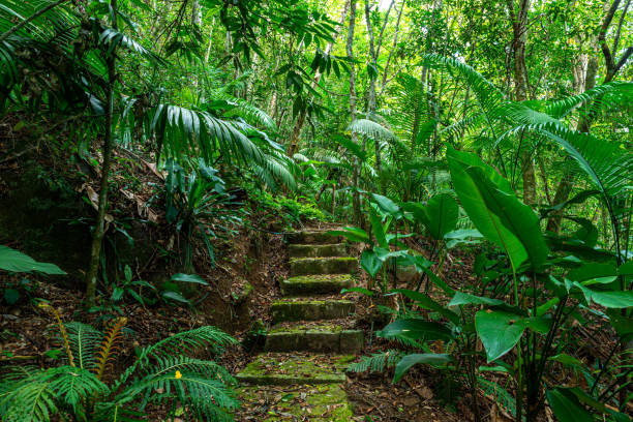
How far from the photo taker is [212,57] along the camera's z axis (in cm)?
761

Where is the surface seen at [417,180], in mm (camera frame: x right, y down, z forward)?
(1093, -331, 3570)

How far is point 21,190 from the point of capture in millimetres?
2285

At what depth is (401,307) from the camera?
2580 mm

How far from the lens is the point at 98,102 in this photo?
1.97m

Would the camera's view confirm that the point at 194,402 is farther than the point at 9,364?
No

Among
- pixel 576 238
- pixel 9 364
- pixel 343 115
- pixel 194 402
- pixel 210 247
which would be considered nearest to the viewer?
pixel 194 402

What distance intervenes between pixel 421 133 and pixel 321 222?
2.81 m

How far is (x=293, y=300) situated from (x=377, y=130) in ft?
6.28

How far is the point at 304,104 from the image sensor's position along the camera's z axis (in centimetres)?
196

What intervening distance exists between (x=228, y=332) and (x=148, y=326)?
2.63ft

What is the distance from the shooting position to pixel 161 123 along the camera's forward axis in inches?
69.6

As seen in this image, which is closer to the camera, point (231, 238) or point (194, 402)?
point (194, 402)

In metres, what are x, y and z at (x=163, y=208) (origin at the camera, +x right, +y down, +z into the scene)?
(-1.37, -0.02, 2.95)

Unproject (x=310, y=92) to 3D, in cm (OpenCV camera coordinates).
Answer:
(-3, -71, 198)

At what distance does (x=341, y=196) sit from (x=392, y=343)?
5753mm

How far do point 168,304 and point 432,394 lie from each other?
1972mm

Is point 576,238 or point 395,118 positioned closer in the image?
point 576,238

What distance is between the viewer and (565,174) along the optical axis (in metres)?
3.14

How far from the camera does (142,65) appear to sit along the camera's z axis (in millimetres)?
3312

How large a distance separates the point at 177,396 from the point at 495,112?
3.08 meters

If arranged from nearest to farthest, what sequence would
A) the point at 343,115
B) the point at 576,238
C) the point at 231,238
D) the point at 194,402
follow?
the point at 194,402
the point at 576,238
the point at 231,238
the point at 343,115

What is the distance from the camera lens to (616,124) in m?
5.14
